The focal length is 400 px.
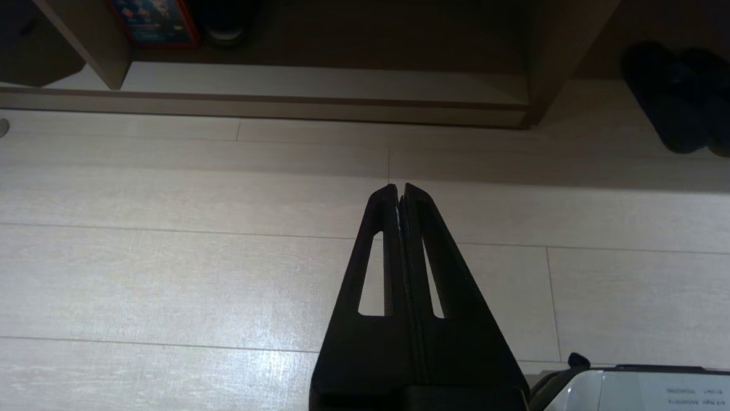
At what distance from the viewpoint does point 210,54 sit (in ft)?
2.581

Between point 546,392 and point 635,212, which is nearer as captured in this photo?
point 546,392

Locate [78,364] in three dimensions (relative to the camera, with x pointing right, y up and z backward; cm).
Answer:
(-45.4, -25.3, -62.9)

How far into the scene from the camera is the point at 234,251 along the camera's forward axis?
0.705 meters

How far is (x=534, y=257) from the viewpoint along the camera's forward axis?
70.4 centimetres

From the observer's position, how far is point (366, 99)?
750mm

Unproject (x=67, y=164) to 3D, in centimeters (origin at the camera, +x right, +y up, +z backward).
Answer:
(-57.6, 7.9, -77.7)

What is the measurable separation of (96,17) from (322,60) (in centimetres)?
38.9

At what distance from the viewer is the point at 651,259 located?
0.702 meters

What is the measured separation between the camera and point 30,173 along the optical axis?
771 mm

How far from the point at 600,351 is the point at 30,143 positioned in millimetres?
1114

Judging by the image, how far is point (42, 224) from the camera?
0.729 meters

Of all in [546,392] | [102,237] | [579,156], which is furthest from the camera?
[579,156]

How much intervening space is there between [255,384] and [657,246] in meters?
0.727

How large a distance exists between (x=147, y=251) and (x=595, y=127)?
2.901 feet

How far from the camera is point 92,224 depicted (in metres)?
0.729

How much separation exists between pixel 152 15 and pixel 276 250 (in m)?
0.476

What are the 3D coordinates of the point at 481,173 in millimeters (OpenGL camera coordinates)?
(223, 61, -771)

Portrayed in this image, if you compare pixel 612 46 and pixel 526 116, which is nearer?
pixel 526 116

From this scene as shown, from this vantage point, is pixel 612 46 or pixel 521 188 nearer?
pixel 521 188

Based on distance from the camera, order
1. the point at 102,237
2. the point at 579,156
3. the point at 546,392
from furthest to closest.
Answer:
the point at 579,156
the point at 102,237
the point at 546,392

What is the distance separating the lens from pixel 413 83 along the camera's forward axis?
2.501 ft

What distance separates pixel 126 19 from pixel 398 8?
518 mm
